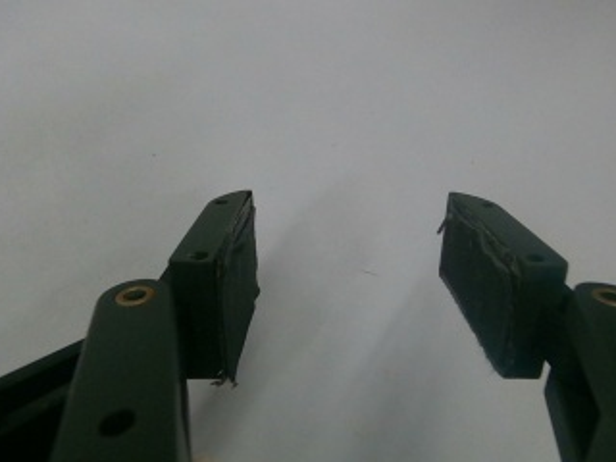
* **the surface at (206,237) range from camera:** 8.3cm.
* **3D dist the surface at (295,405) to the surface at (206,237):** 6.5cm.
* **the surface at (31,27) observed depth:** 15.1cm.
